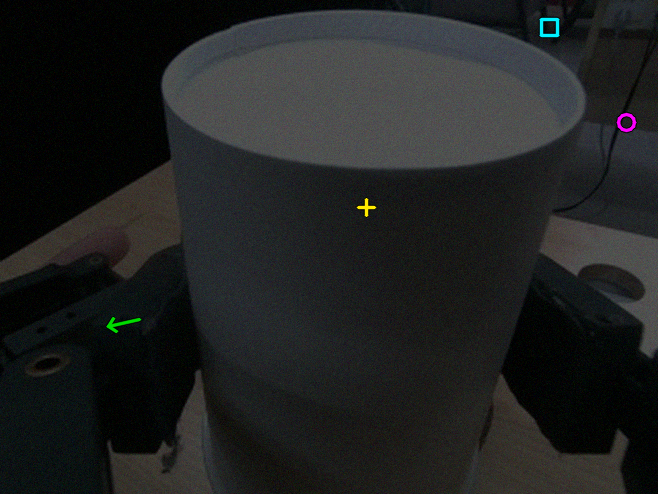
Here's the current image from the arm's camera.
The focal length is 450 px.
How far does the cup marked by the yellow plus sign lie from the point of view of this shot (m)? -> Somewhere near 0.049m.
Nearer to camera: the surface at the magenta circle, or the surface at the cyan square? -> Looks like the surface at the magenta circle.
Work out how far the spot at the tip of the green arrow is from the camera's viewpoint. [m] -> Around 0.064m.
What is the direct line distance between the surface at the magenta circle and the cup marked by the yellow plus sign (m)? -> The distance is about 1.569m.
